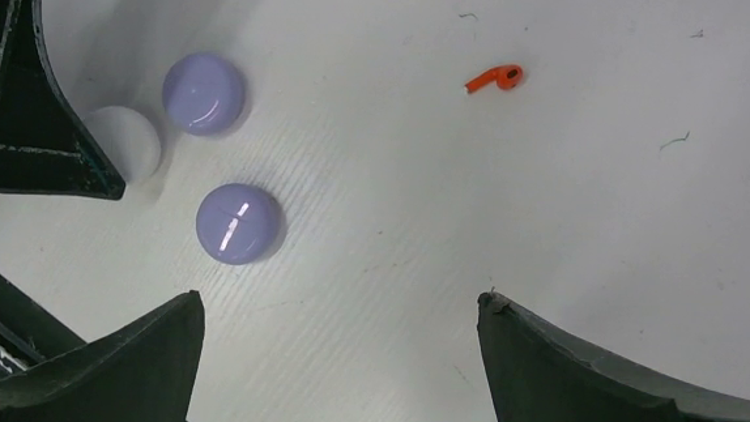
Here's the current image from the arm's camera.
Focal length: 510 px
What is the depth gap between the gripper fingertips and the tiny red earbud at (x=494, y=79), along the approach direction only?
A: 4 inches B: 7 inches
B
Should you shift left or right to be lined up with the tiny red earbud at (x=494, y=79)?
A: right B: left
A
